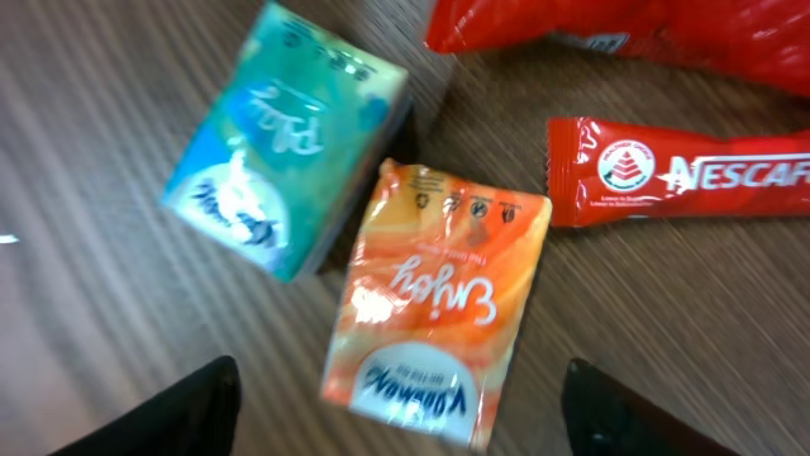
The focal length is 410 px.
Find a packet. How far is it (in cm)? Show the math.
Pixel: (451, 236)
Endpoints: (399, 426), (466, 181)
Span in pixels = √((466 - 399)² + (426 - 181)²) = 254 px
Real span ≈ 7.1 cm
Distance = focal length · real span / span in pixels = 410 · 7.1 / 254 = 11.5 cm
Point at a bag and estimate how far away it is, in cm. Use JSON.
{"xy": [738, 37], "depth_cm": 10.7}
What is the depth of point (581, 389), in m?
0.09
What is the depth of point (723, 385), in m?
0.13
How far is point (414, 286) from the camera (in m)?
0.12
